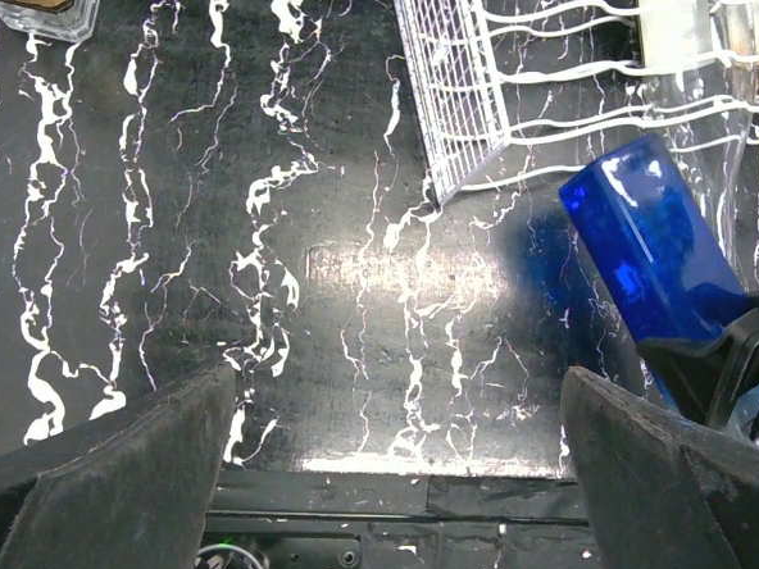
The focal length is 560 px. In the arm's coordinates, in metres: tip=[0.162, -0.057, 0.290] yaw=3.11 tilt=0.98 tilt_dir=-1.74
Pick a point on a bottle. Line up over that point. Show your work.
Bottle: at (60, 28)
Where the gripper would land: (324, 369)
Offset right in the picture ≈ -0.191 m
Offset up in the picture ≈ 0.239 m
Picture right, in the arm's axes = (cos(yaw), sin(yaw)) = (cos(3.11), sin(3.11)) = (-1.000, 0.032)
Picture up, in the arm's axes = (-sin(yaw), cos(yaw)) = (-0.032, -1.000)
Move = offset right * picture right + offset up * picture up = -0.191 * (-1.000, 0.032) + 0.239 * (-0.032, -1.000) = (0.183, -0.245) m
Goal = tip + move = (0.162, -0.057) + (0.183, -0.245) = (0.345, -0.302) m
Distance to move = sqrt(0.183^2 + (-0.245)^2) = 0.306 m
Lined up already (within 0.02 m)? 0.306 >= 0.02, so no
